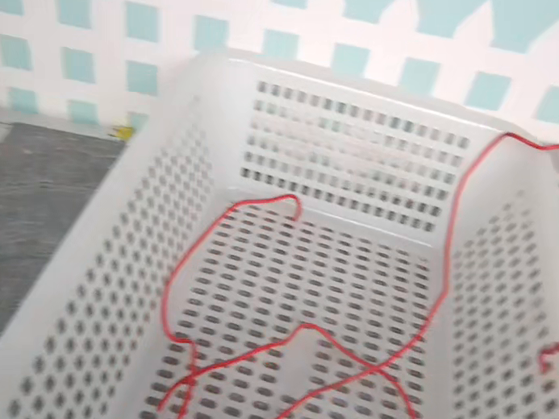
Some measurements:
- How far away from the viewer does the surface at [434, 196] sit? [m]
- 0.469 meters
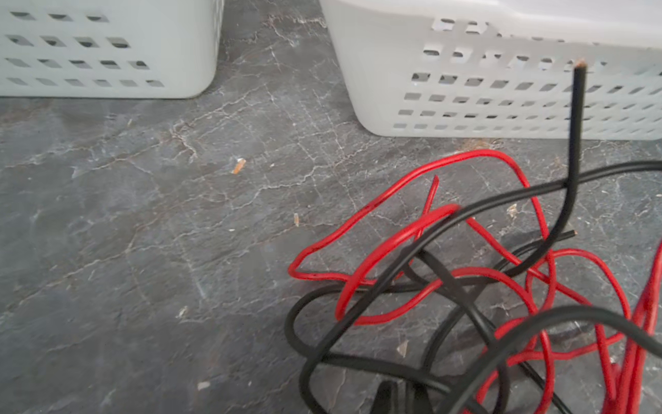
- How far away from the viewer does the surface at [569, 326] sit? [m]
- 0.143 meters
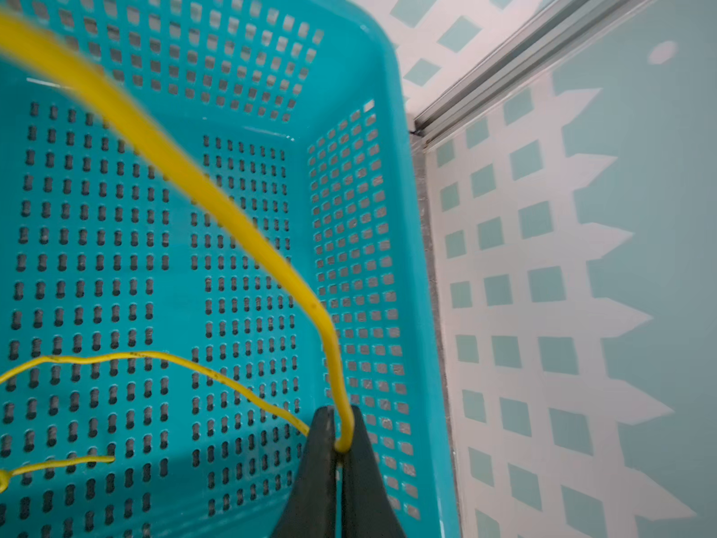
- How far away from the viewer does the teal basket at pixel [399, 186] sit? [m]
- 0.195 meters
